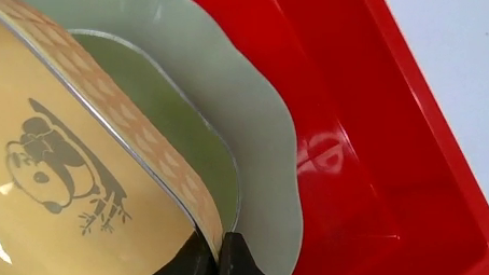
Question: Compared to the small green plate seen at [189, 107], is the yellow plate seen at [21, 178] down or up on screen?
Answer: Down

Question: Looking at this photo, which direction (right or left) should the gripper shift to avoid the small green plate seen at [189, 107]?
Answer: Right

Question: Horizontal centring check: should the yellow plate seen at [21, 178] move left or right, with the camera held still?
Answer: Right

Question: How does the small green plate seen at [189, 107] compare with the yellow plate seen at [21, 178] in distance from the camera? Answer closer or farther.
Answer: Farther

